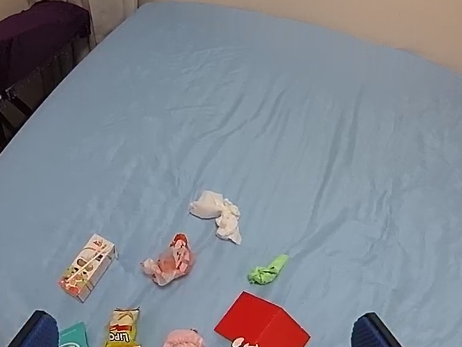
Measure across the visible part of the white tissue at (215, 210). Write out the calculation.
Actual size ≈ 10.0 cm
Endpoints: (199, 197), (239, 231)
Apparent size = √((239 − 199)² + (231 − 197)²) = 52 px
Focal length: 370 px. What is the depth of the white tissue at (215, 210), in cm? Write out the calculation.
Depth = focal length × actual size ÷ apparent size = 370 × 10.0 ÷ 52 = 71.2 cm
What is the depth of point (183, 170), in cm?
76.8
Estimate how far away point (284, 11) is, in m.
1.130
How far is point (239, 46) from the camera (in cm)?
102.6
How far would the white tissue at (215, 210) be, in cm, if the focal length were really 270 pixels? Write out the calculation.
Depth = focal length × actual size ÷ apparent size = 270 × 10.0 ÷ 52 = 51.9 cm
